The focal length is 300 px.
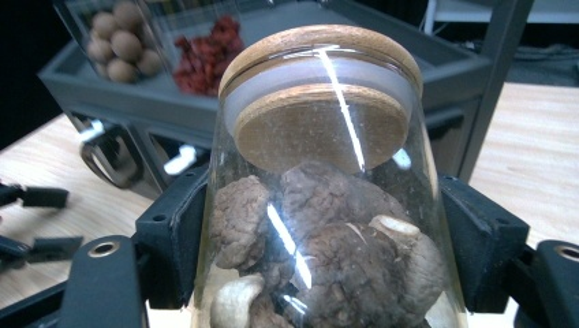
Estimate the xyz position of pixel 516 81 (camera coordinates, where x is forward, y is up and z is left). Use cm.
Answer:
(147.1, 41.8, -114.5)

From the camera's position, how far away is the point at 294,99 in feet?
0.238

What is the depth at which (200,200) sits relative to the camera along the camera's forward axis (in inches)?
3.29

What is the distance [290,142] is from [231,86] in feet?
0.091

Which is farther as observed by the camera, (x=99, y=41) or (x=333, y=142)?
(x=99, y=41)

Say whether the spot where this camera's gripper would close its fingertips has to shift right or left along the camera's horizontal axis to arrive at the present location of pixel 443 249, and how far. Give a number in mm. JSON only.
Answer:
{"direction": "right", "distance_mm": 27}

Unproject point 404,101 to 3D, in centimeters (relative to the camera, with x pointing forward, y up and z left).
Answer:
(7.8, 1.7, -3.1)

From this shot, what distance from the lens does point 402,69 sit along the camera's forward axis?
83 millimetres

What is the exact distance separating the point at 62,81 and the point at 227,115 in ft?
0.785

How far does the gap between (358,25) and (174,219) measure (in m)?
0.285

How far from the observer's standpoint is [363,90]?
0.073 meters

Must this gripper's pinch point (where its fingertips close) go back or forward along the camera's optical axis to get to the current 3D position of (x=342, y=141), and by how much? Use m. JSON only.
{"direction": "back", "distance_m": 0.042}

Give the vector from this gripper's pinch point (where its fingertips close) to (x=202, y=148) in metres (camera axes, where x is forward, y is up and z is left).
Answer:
(0.078, 0.019, 0.064)

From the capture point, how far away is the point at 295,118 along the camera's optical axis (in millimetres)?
72

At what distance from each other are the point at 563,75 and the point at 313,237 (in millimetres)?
1992

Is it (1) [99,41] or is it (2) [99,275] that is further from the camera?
(1) [99,41]

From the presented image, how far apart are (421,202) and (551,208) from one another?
270 mm

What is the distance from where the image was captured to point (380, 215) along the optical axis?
6.5 centimetres

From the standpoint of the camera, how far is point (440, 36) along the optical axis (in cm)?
185.3

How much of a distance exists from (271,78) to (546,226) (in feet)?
0.933

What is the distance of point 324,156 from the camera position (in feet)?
0.228

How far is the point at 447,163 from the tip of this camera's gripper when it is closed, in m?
0.131

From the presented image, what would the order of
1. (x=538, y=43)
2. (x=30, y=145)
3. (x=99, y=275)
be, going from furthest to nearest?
(x=538, y=43) → (x=30, y=145) → (x=99, y=275)

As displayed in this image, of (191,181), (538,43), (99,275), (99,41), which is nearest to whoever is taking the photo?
(99,275)

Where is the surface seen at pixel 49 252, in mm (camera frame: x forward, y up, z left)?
(271, -80, 219)

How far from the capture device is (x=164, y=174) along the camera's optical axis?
250 mm

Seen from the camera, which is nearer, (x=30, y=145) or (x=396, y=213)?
(x=396, y=213)
